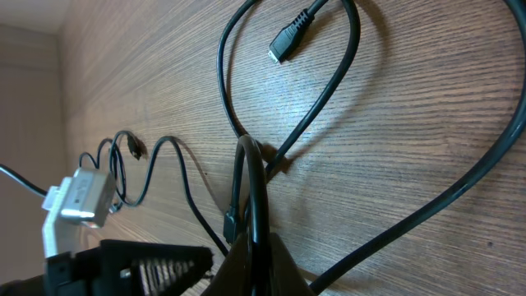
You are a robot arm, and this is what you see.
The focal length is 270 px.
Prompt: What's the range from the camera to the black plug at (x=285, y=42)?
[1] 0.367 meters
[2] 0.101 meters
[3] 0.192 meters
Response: 3

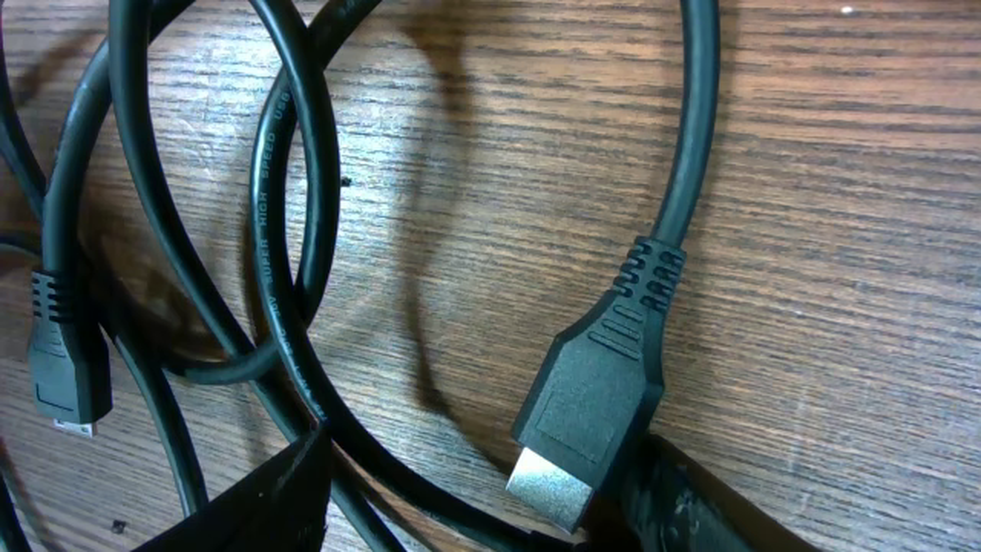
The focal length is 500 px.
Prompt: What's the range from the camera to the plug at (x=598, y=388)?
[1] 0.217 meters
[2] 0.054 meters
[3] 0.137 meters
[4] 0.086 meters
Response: 4

